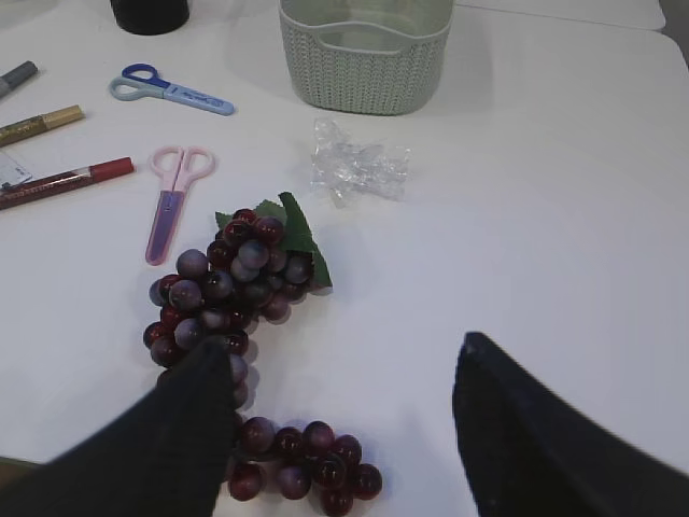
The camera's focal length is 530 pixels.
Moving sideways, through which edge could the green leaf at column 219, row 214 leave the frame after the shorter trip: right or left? left
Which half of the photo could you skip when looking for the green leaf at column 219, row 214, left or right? right
